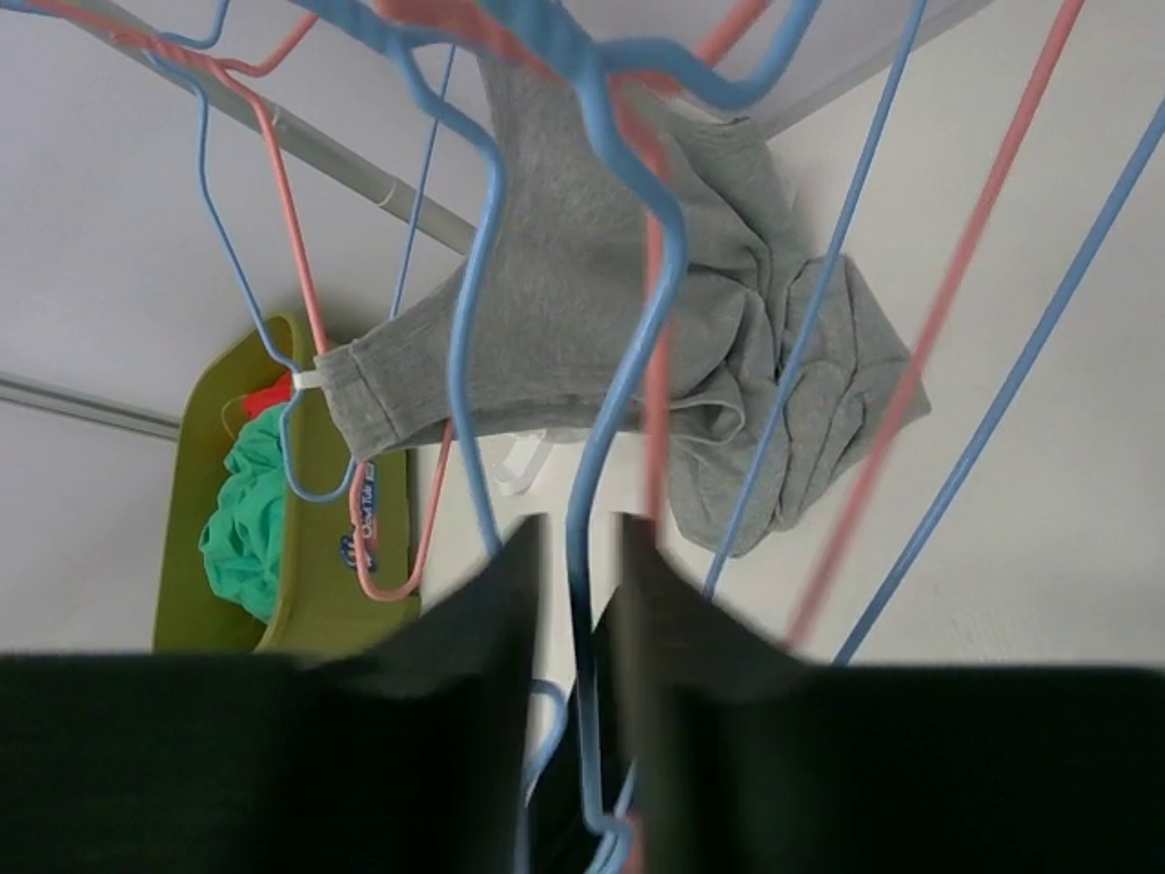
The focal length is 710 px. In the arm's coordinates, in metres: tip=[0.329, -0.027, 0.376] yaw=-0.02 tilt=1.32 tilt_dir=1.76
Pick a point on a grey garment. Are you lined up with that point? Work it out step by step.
Grey garment: pixel (559, 308)
Spot straight below the gripper: (973, 648)
Error right in the picture ≈ -0.122 m
Error up in the picture ≈ 0.165 m
Picture right, in the arm's axes = (cos(yaw), sin(yaw)) = (cos(-0.02), sin(-0.02)) = (1.000, -0.020)
Picture up, in the arm's axes = (-sin(yaw), cos(yaw)) = (0.020, 1.000)
Move = error right × picture right + error up × picture up = -0.122 × (1.000, -0.020) + 0.165 × (0.020, 1.000) = (-0.119, 0.167) m
Target = tip + move = (0.329, -0.027) + (-0.119, 0.167) = (0.210, 0.140) m
Length of the move = √((-0.119)² + 0.167²) = 0.205 m
Lined up (within 0.02 m)? 0.205 ≥ 0.02, so no
